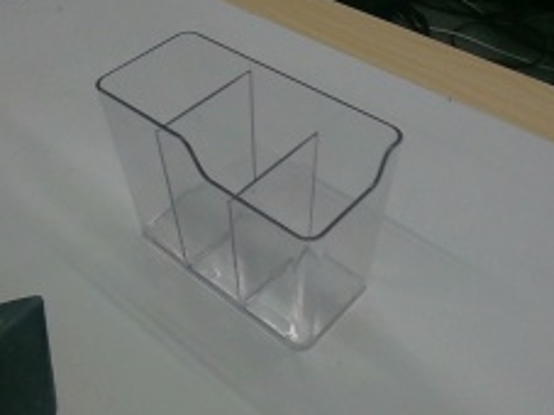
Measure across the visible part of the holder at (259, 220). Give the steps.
True span ≈ 11.3 cm
Opposite edges: (189, 270), (283, 74)
Apparent span = √((283 − 189)² + (270 − 74)²) = 217 px
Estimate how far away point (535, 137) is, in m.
0.353
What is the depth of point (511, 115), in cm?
39.6
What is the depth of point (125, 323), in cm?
27.9
